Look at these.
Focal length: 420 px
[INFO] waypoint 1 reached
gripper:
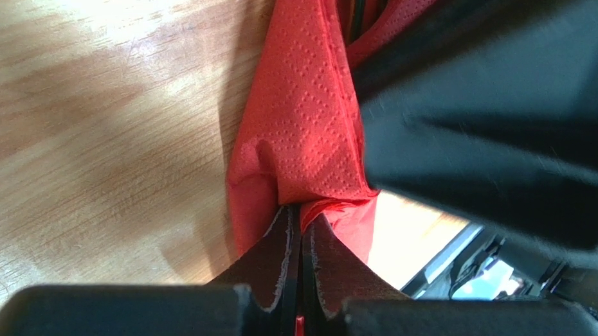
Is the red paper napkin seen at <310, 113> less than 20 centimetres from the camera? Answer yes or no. yes
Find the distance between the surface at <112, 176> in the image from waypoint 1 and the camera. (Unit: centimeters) 9.7
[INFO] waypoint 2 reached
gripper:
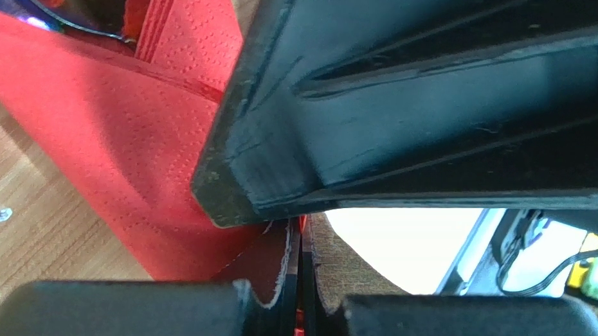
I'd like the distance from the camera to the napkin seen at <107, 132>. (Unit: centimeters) 9.0
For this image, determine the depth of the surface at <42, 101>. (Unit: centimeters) 8.1
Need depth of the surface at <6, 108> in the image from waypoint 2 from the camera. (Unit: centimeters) 8.2
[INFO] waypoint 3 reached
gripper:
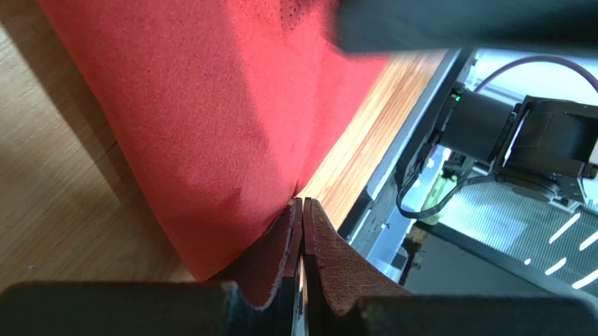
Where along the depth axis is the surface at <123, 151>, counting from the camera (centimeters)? 7.4
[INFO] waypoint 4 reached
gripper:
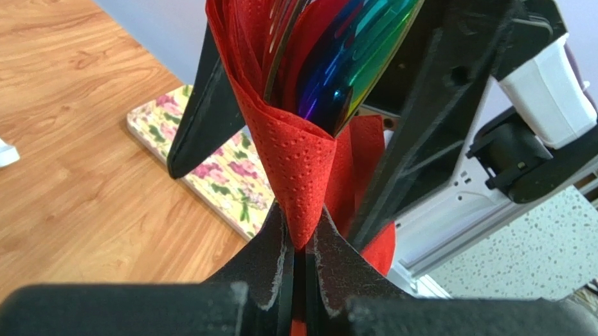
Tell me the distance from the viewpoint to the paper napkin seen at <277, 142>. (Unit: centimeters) 10.1
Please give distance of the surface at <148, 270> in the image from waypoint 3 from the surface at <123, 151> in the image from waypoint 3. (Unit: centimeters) 3.8
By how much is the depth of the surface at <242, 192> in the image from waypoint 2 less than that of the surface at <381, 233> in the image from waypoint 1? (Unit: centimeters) 16.0
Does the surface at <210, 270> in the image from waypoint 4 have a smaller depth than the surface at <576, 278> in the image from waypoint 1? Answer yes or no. no
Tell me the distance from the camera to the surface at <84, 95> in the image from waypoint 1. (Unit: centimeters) 8.2
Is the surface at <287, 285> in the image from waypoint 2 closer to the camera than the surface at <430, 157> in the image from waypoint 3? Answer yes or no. yes
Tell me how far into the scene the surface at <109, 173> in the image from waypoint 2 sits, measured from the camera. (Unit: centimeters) 9.3
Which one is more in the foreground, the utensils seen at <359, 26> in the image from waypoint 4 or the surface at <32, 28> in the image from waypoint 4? utensils seen at <359, 26> in the image from waypoint 4
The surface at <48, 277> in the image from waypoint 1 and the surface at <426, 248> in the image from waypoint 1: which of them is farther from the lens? surface at <426, 248> in the image from waypoint 1
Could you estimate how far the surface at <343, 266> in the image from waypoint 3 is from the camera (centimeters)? 8.7
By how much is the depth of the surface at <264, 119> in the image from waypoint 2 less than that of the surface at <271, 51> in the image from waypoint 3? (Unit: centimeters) 2.1
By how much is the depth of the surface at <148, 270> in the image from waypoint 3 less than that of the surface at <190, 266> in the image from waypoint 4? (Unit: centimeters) 45.7
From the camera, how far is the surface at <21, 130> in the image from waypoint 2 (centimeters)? 8.7
